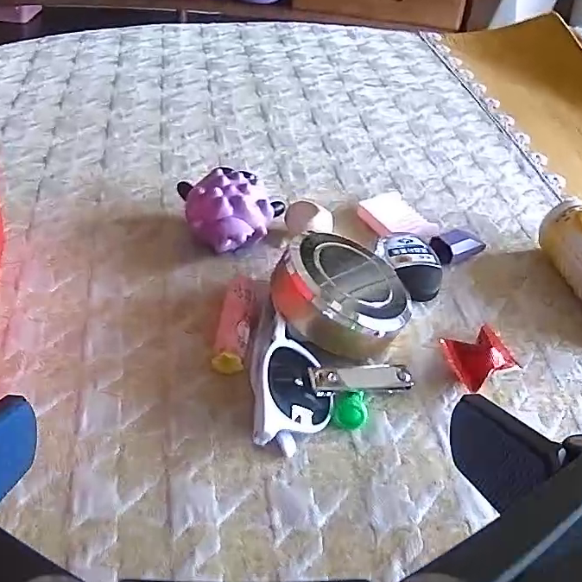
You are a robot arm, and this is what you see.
### If the car key near 412,259 must end up exactly halfway across the photo, which way does it travel, left or right?
left

### Suppose the image is cut in two down the middle and only the right piece is saved. Is the red wrapper in the saved piece?
yes

### If I put my fingers on the right side of the car key near 412,259, from the camera's view, are they between the car key near 412,259 and the purple spiky toy?
no

### Viewing this image upside down (turned, not mirrored), which side of the red wrapper is the purple spiky toy on, right or left?
right

